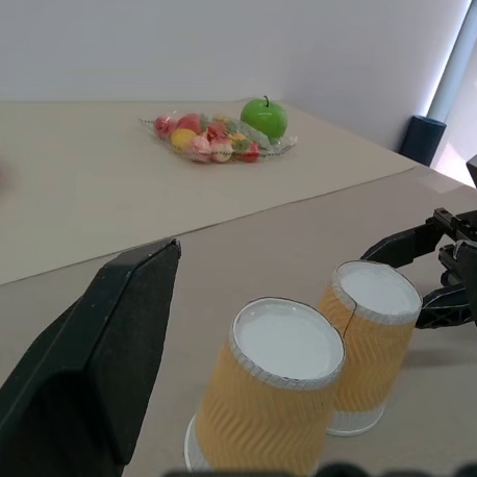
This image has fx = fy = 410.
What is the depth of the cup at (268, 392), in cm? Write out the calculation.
Physical span ~ 5.7 cm
Endpoints: (211, 377), (333, 410)
Span in the image = sqrt((333 - 211)**2 + (410 - 377)**2) = 126 px
Depth = focal length * physical span / span in the image = 410 * 5.7 / 126 = 18.5 cm
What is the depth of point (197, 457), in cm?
20.4
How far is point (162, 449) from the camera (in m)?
0.209
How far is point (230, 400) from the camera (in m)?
0.179
